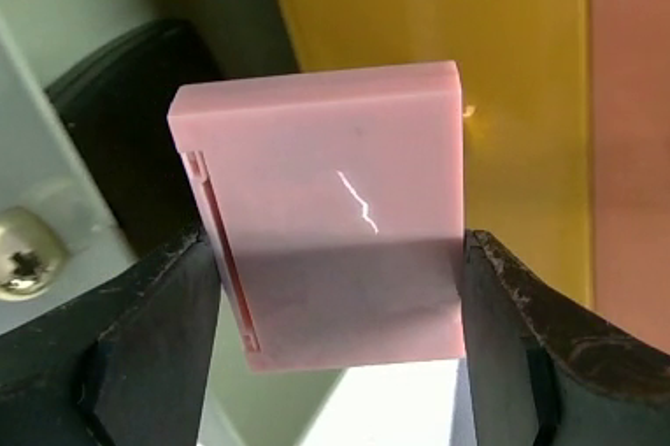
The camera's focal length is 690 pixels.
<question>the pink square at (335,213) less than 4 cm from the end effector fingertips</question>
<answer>Yep</answer>
